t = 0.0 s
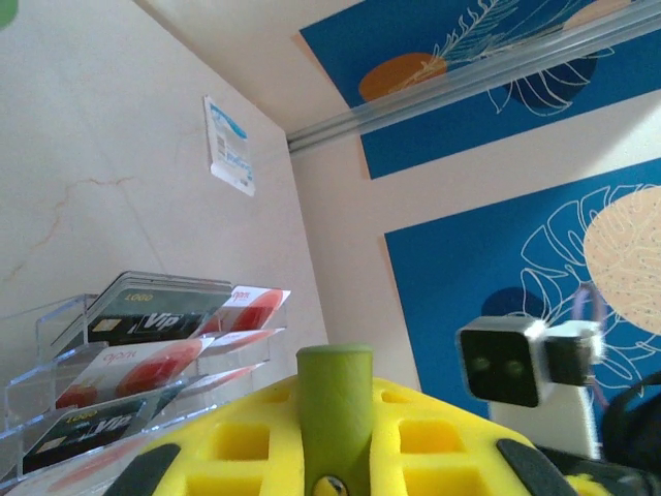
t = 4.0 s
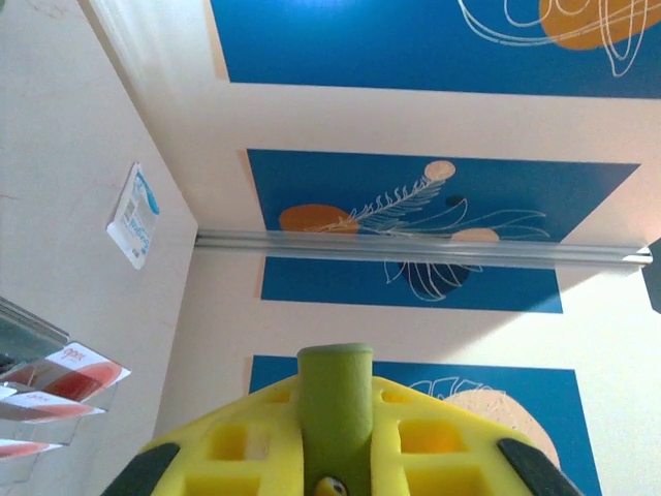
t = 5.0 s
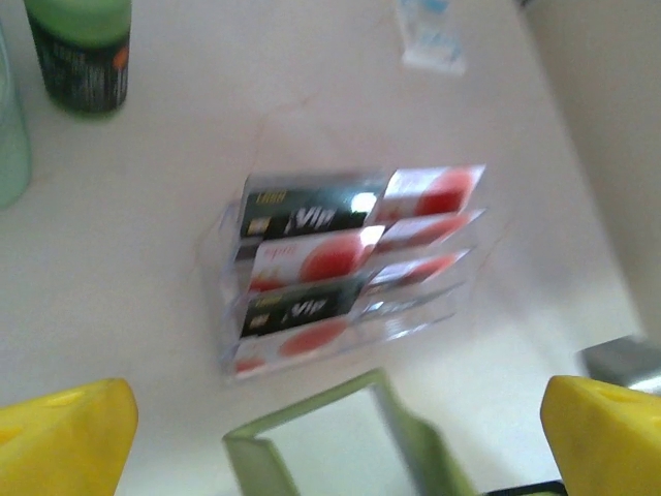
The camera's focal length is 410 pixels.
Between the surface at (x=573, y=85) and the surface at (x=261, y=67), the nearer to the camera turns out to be the surface at (x=261, y=67).
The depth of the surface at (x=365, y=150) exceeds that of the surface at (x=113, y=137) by 4.3 inches.
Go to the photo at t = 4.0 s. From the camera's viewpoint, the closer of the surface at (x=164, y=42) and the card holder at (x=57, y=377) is the card holder at (x=57, y=377).
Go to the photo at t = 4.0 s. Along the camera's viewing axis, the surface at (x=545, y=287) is 33.5 inches out.
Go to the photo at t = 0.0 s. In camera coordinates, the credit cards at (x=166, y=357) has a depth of 9.3 inches.
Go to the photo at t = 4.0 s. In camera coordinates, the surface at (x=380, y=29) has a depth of 17.7 inches.
